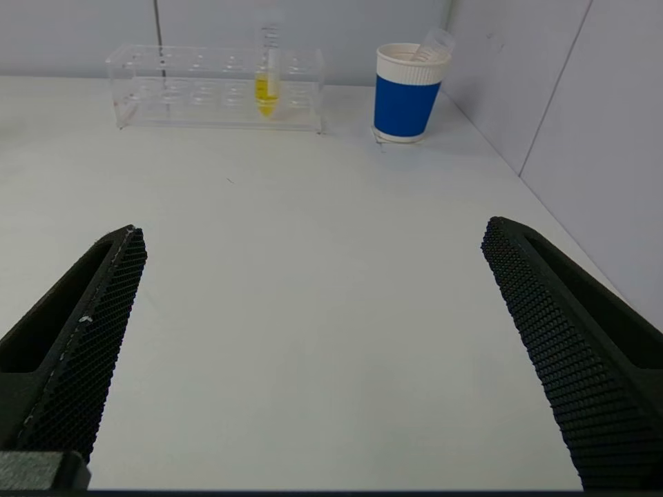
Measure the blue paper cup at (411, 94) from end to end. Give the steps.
Actual span ≈ 11.1 cm
Edges: (409, 142), (414, 43)
Apparent span = √((414 − 409)² + (142 − 43)²) = 99 px
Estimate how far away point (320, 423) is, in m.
0.236
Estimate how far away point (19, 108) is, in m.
0.557
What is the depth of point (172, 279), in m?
0.319
